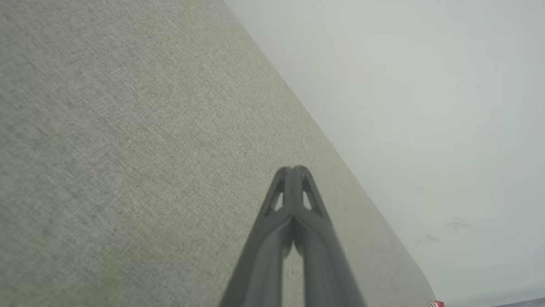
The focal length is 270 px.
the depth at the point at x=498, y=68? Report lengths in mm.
526 millimetres
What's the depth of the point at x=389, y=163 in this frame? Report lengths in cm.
71.6 centimetres
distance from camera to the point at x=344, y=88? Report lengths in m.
0.629 metres
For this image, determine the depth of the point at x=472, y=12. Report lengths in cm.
48.4 centimetres
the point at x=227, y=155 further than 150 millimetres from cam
yes
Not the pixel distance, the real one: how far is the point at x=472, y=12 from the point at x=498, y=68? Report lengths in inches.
5.5 inches
